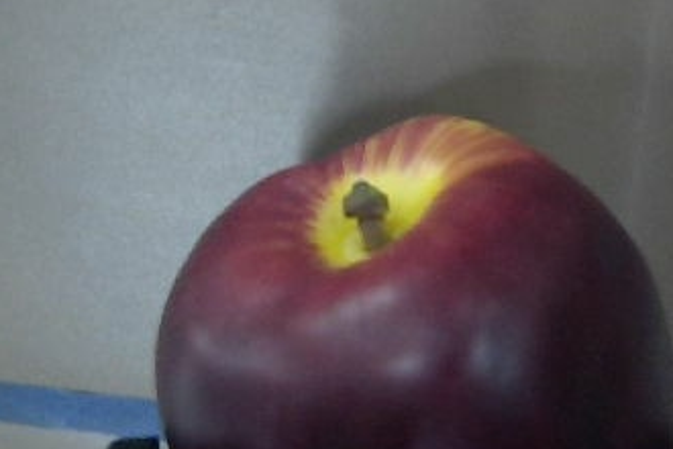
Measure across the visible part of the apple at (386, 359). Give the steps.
Physical size ≈ 7.7 cm
Edge pixels: (156, 359), (671, 359)
Size in the image = 671 − 156 = 515 px
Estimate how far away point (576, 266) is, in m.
0.127
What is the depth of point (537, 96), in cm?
16.8
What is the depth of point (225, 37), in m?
0.174
